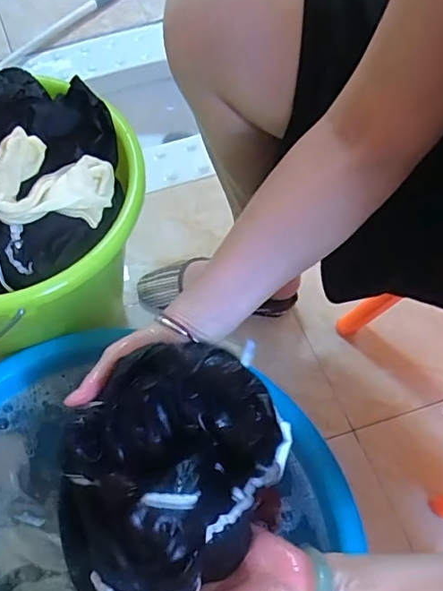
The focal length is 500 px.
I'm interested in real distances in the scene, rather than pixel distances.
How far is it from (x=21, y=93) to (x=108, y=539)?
43.6 cm

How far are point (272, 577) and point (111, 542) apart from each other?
0.12m

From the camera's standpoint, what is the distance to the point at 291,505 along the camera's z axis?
0.54 meters

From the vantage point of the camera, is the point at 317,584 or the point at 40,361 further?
the point at 40,361

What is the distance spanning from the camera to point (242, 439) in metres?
0.38

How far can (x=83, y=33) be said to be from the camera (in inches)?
43.73

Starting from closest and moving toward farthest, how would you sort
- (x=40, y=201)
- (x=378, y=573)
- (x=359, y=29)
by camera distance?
1. (x=378, y=573)
2. (x=359, y=29)
3. (x=40, y=201)

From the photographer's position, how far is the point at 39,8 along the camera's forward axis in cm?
118.4

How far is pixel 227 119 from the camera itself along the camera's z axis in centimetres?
48.7

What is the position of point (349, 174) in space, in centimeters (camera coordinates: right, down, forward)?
(8.9, -8.4, 40.5)

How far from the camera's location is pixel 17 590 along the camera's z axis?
1.517 feet

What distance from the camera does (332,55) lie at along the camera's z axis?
1.414ft

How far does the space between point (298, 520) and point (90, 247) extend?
364mm

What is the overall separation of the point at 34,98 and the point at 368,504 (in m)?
0.64

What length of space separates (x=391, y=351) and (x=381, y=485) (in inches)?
8.37

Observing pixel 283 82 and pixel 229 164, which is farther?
pixel 229 164

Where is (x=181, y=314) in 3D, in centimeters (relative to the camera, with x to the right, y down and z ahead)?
(-3.9, 2.0, 45.7)

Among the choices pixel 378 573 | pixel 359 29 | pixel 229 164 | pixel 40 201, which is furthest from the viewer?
pixel 229 164

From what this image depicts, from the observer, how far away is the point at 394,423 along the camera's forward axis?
2.485 ft

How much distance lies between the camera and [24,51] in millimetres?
1065

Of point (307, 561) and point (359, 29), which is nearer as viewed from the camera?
point (307, 561)

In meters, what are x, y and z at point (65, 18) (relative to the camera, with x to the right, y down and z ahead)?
(-0.347, -0.590, 1.134)

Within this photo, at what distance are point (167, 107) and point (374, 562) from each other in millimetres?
1044
